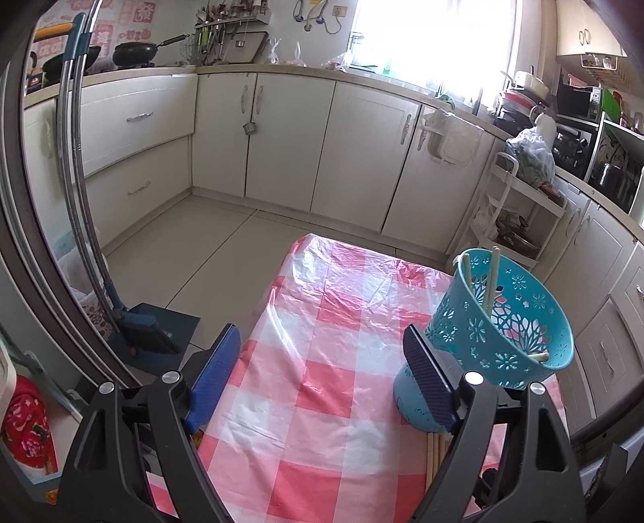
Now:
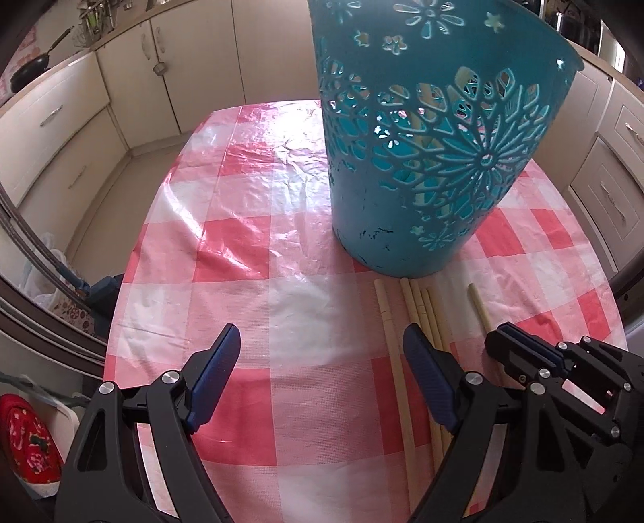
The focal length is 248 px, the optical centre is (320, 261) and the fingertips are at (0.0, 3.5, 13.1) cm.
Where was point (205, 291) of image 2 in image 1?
[304, 415]
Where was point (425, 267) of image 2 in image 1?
[443, 430]
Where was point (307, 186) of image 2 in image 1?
[381, 353]
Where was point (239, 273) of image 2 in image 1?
[330, 409]
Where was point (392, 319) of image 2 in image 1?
[417, 456]
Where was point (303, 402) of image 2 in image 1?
[356, 492]
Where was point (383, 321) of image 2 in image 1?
[411, 456]
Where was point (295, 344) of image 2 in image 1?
[359, 460]
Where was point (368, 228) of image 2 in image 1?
[422, 408]
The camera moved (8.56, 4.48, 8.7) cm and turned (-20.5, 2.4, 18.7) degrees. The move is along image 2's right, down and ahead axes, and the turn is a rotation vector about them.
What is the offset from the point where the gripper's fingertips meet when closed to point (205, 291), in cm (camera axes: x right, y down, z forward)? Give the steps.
In image 1: (304, 415)
Lens distortion: too large to triangulate
Estimated depth ≈ 14.8 cm
Right of the camera ≈ -7.4 cm
Down from the camera ≈ 1.9 cm
From the fingertips = (right, down, depth) - fingertips = (-7.4, 1.9, 14.8) - (0.0, 3.5, 13.1) = (-7.4, -1.6, 1.7) cm
Would closing now pinch that exact spot? no
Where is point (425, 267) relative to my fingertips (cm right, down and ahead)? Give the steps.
In image 1: (443, 430)
Lens distortion: too large to triangulate
Estimated depth ≈ 14.5 cm
Right of the camera ≈ 6.6 cm
Down from the camera ≈ 0.4 cm
From the fingertips = (right, down, depth) - fingertips = (6.6, 0.4, 14.5) - (0.0, 3.5, 13.1) = (6.6, -3.1, 1.4) cm
Would closing now pinch that exact spot? no
